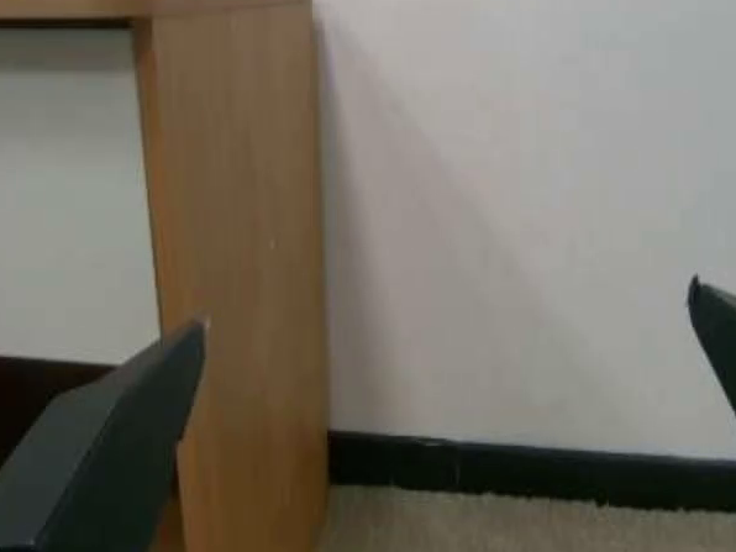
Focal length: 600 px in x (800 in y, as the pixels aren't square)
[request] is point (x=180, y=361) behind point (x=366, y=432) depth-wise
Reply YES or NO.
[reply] NO
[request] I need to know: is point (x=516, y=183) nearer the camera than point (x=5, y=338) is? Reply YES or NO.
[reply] NO
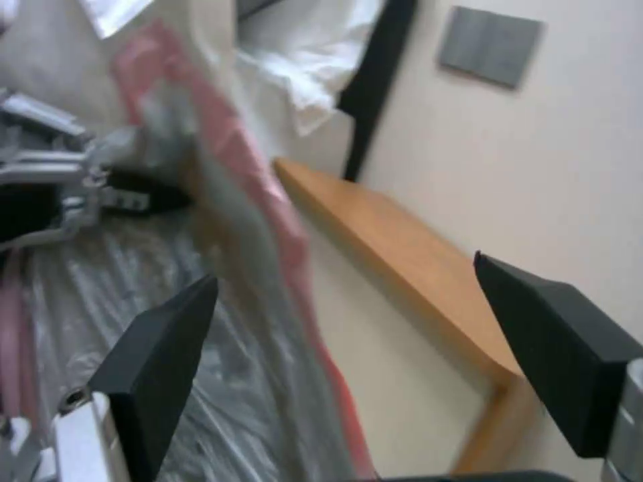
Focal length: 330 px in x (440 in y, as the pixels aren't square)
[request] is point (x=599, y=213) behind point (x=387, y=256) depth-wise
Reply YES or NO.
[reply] YES
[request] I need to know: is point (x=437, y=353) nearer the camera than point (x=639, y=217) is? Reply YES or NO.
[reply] YES
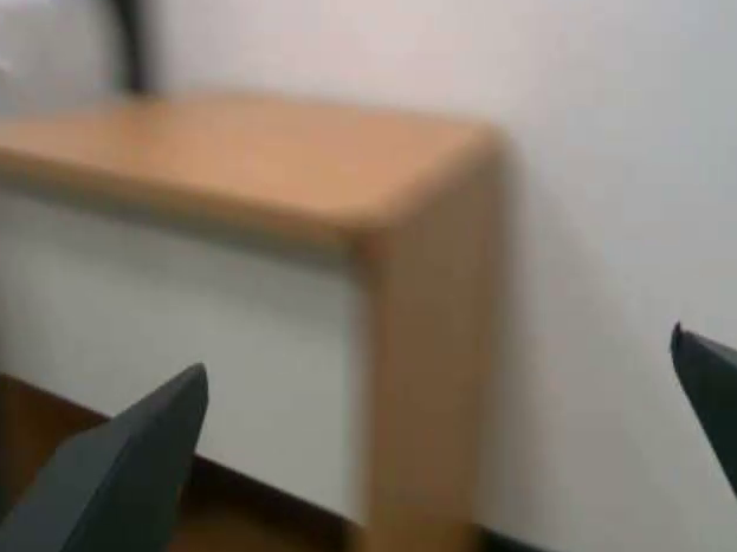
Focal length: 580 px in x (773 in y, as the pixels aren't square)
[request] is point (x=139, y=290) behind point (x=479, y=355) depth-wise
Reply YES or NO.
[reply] NO
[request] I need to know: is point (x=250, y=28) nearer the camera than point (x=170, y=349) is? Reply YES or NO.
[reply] NO
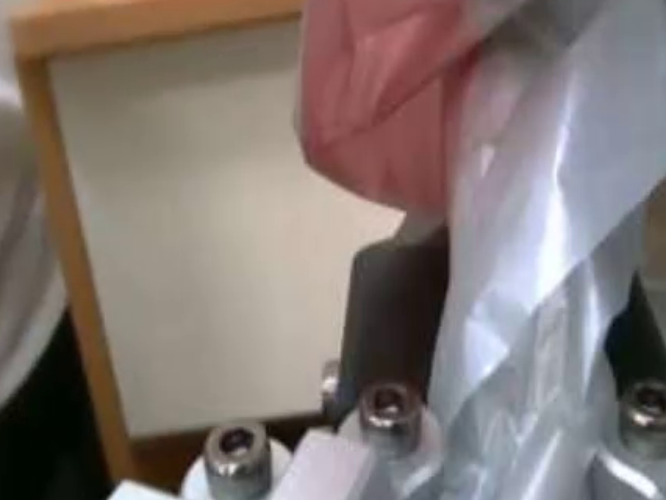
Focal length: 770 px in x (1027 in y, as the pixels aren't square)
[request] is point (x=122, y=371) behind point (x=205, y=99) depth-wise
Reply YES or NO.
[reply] YES
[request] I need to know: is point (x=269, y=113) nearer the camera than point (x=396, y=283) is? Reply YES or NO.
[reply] NO
